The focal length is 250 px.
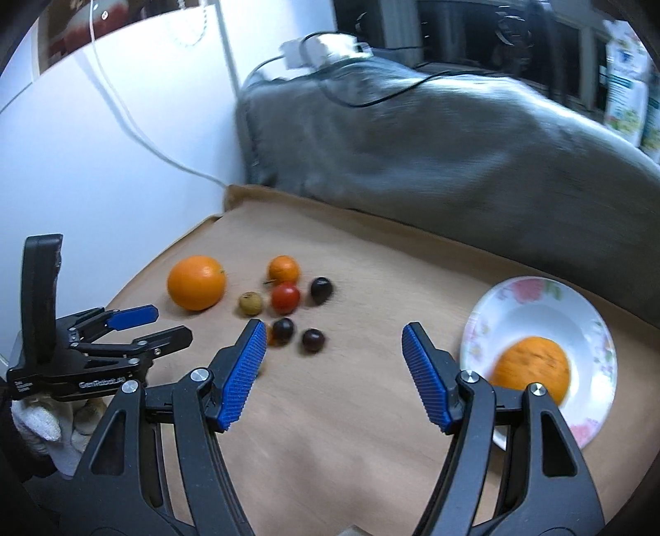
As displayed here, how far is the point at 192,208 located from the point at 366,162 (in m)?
0.295

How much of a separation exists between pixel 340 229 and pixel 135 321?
27.2cm

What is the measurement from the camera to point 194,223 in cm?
38.9

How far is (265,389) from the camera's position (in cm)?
20.0

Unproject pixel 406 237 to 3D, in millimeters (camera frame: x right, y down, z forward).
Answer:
(92, -29, 301)

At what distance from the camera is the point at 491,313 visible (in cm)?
19.3

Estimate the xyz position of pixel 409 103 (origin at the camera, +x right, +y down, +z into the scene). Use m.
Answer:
(0.077, -0.156, 0.208)

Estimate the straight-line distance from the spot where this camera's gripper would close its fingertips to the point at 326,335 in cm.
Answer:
11.1

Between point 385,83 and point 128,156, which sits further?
point 128,156

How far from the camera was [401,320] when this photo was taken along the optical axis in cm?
23.1

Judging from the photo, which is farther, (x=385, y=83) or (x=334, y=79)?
(x=334, y=79)

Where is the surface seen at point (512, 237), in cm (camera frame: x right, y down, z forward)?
(18.5, -2.4, 21.1)

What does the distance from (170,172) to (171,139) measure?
5.3 cm

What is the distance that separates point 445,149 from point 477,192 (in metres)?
0.052

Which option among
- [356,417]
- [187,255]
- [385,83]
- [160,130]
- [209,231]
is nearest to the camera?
[356,417]

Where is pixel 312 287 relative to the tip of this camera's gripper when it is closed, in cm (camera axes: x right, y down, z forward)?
(-2.0, -0.9, 12.8)

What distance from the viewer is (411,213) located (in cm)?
27.4

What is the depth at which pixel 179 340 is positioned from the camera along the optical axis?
168 mm

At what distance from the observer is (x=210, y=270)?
0.266 meters

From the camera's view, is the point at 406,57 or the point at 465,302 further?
the point at 406,57

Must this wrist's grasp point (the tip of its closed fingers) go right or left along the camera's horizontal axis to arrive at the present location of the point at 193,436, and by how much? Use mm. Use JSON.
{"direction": "left", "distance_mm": 36}

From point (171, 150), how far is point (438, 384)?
0.420 m

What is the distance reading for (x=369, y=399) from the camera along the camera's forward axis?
183mm

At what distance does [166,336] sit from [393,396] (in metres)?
0.185

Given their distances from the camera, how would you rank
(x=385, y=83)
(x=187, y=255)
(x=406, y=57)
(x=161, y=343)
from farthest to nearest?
(x=406, y=57), (x=187, y=255), (x=385, y=83), (x=161, y=343)

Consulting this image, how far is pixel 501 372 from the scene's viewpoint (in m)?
0.139

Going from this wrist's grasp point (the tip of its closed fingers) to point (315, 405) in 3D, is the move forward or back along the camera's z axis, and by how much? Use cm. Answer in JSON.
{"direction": "forward", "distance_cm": 5.6}
